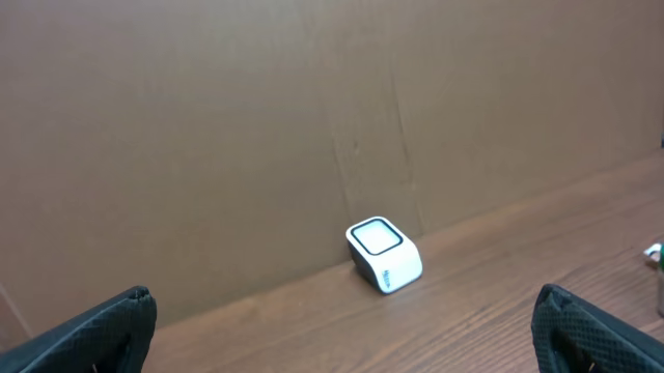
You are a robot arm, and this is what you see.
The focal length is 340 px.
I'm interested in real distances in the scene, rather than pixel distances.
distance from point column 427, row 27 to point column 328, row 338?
~0.576 m

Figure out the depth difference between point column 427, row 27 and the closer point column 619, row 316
~0.221 m

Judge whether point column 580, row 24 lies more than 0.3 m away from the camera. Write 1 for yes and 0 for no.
1

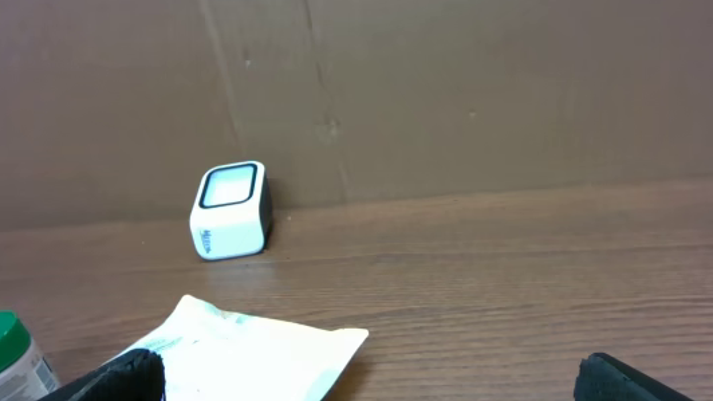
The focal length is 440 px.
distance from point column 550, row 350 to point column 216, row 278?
~0.371 m

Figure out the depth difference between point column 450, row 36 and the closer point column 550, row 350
~0.215 m

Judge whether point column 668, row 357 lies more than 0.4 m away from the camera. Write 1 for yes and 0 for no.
0

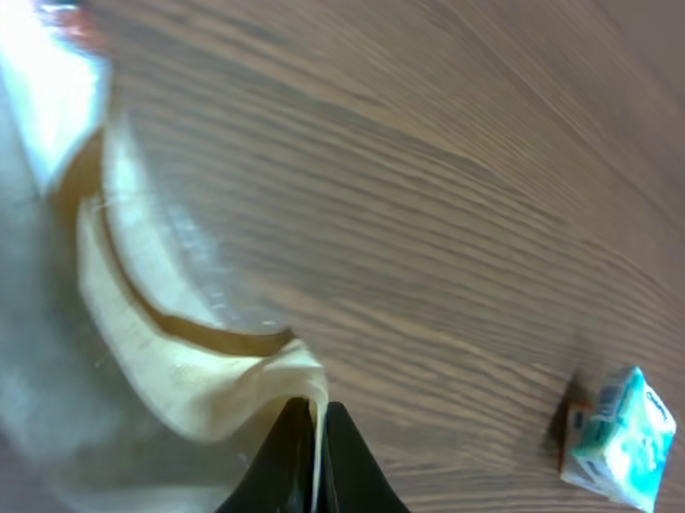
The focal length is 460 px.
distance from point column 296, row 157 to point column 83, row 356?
~0.131 m

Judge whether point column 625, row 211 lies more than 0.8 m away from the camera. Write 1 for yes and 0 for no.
0

